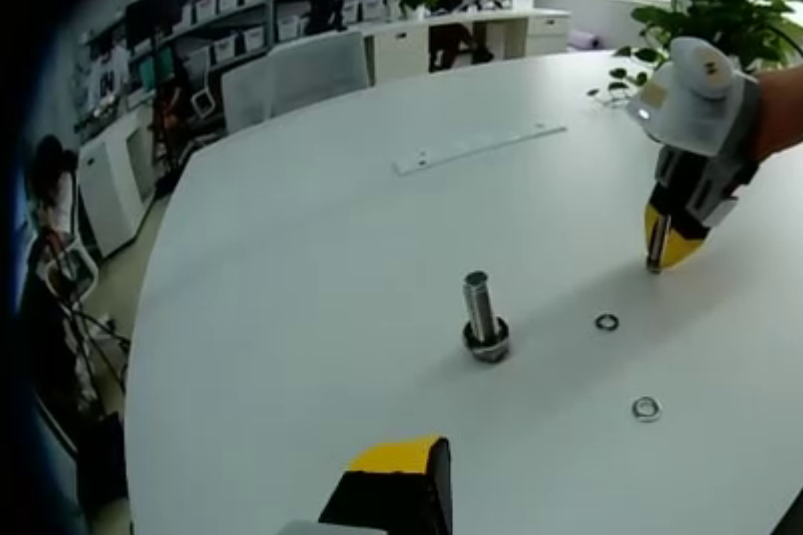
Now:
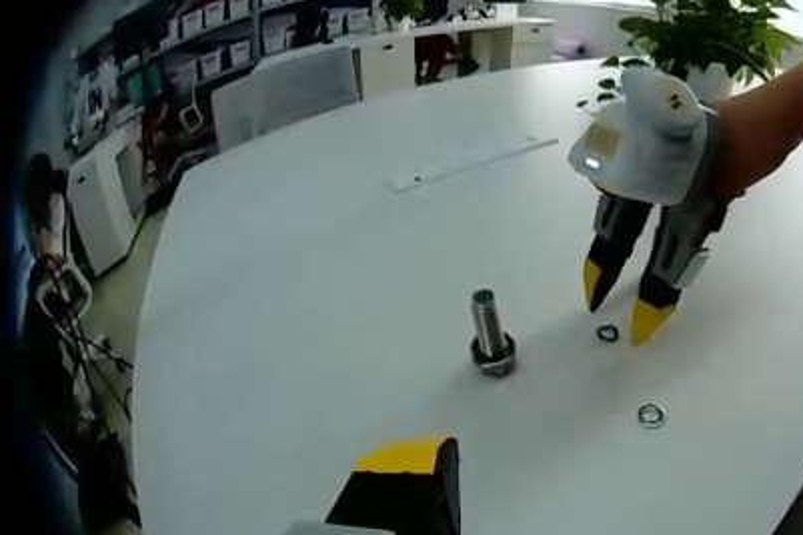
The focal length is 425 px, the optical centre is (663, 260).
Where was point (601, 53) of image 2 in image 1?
[614, 44]
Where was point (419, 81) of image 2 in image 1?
[432, 69]
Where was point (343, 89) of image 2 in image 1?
[354, 75]
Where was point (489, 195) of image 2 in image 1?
[495, 180]
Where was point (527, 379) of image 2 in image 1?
[521, 365]
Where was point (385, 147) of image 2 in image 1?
[393, 131]
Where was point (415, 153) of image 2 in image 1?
[423, 137]
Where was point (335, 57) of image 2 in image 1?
[347, 43]
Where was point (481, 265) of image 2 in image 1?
[483, 245]
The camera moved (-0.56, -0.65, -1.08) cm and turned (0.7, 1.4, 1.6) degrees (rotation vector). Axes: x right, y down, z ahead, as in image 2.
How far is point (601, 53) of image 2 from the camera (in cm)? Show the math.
Match in image 1: (614, 44)
Lens distortion: too large to triangulate
Depth ~ 343.7 cm
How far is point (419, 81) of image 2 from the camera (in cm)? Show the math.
Match in image 1: (432, 69)
Lens distortion: too large to triangulate
Depth ~ 283.9 cm
